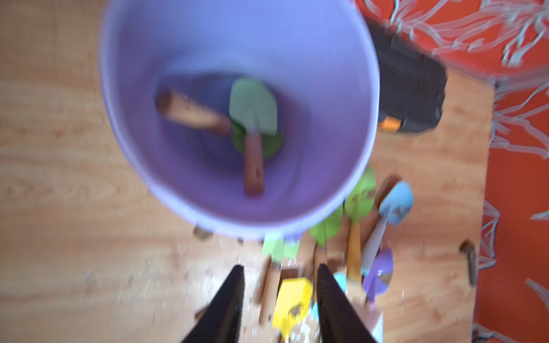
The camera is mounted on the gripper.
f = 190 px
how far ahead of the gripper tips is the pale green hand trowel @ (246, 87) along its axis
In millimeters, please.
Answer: 223 millimeters
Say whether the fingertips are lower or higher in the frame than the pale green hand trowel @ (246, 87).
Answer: lower
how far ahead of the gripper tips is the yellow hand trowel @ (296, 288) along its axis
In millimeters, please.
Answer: 148 millimeters
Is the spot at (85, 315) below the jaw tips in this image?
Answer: yes
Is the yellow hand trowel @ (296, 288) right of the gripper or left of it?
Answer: right
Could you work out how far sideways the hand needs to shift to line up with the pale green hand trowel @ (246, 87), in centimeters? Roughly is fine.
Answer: left by 4 centimeters
